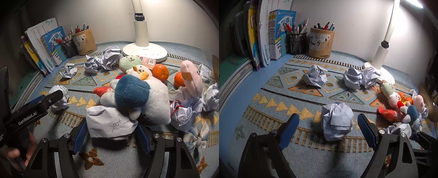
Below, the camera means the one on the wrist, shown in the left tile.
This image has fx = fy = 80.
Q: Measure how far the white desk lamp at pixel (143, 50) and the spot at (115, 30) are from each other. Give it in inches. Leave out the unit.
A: 7
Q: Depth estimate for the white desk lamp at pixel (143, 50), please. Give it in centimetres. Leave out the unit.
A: 23
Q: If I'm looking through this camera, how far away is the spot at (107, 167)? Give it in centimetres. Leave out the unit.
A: 9
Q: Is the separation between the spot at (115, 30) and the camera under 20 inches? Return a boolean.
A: true
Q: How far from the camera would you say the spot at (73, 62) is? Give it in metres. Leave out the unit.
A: 0.34
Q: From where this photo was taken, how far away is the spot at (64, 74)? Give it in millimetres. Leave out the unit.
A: 256
